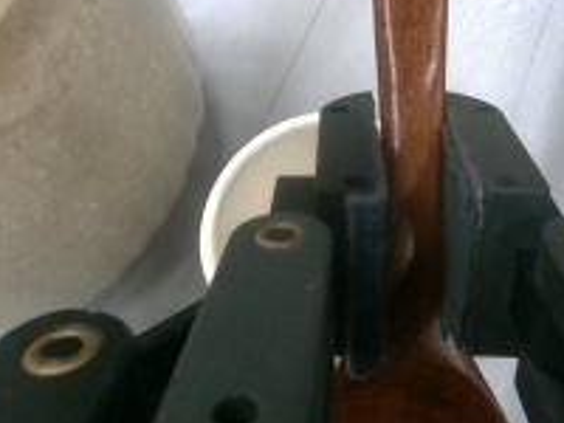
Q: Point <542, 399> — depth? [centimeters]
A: The camera is 7.7 cm from point <542, 399>.
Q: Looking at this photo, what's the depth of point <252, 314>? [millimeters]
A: About 68 mm.
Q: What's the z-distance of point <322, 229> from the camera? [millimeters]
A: It's 81 mm away.
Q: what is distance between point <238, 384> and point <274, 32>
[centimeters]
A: Just about 22.4 cm.
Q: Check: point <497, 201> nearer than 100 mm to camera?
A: Yes
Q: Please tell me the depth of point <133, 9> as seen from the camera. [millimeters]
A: That's 177 mm.
